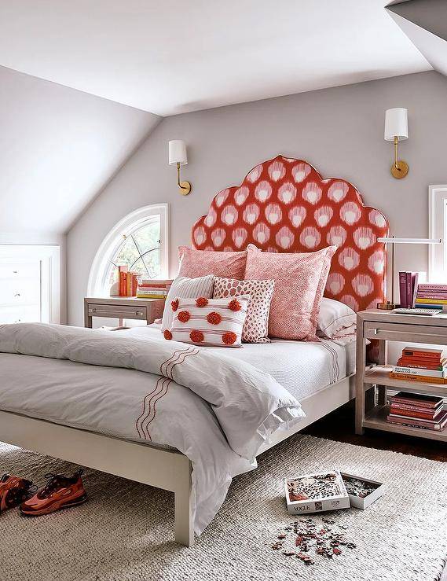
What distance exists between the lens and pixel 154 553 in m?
2.04

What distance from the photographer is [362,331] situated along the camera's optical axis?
3459mm

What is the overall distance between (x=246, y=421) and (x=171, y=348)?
45 centimetres

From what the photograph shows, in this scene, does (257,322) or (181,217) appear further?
(181,217)

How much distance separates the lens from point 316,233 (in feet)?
13.7

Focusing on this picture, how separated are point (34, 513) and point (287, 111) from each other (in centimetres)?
326

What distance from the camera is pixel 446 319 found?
10.4 feet

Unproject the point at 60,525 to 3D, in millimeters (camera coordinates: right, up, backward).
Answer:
(-633, -910, -2244)

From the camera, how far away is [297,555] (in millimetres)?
2051

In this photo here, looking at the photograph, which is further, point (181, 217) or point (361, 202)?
point (181, 217)

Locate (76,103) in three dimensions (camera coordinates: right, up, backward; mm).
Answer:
(-1090, 1388, -4301)

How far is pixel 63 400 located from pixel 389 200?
103 inches

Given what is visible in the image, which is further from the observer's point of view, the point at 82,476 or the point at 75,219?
the point at 75,219

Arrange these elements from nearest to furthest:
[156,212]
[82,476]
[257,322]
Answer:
1. [82,476]
2. [257,322]
3. [156,212]

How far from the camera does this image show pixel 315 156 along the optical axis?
4.22 meters

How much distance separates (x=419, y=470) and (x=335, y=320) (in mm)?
1091

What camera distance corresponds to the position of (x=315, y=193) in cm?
418

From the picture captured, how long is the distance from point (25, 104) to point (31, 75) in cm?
25

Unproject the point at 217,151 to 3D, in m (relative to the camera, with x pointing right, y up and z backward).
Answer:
(-0.05, 1.13, -4.71)

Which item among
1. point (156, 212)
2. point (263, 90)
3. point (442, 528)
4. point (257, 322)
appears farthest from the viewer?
point (156, 212)

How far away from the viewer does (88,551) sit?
2057 mm

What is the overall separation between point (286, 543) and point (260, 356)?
1.00 meters

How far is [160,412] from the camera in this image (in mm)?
2098
